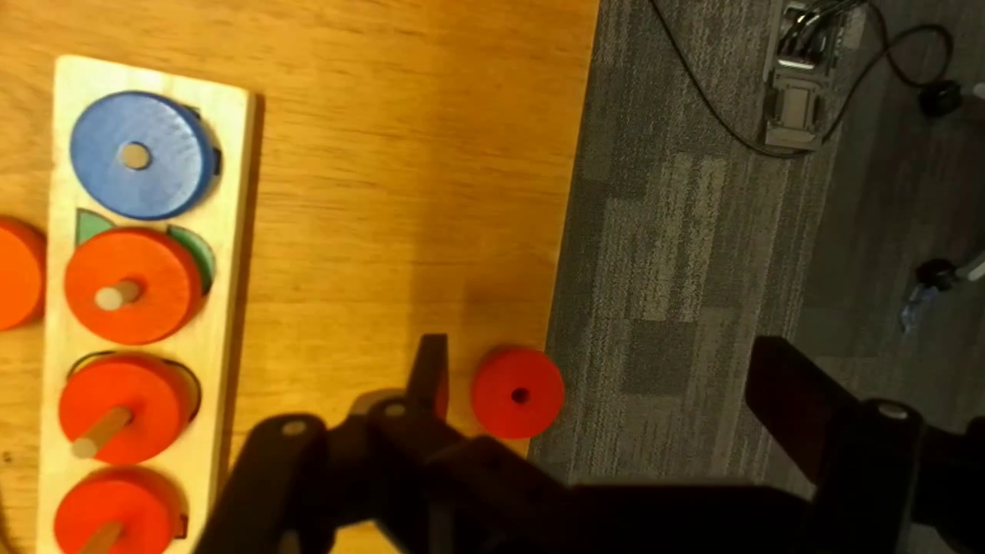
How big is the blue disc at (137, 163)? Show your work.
True size ≈ 3.8 cm
Edge pixels: (114, 213), (169, 98)
Size in the image = √((169 − 114)² + (213 − 98)²) = 127 px
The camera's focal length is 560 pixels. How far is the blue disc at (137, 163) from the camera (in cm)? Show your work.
Distance from the camera = focal length × true size / size in the image = 560 × 3.8 / 127 = 16.8 cm
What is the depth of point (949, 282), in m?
1.257
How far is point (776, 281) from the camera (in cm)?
124.0
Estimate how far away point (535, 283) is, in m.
0.219
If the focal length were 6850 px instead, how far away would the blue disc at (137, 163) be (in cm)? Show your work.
Distance from the camera = focal length × true size / size in the image = 6850 × 3.8 / 127 = 205.0 cm
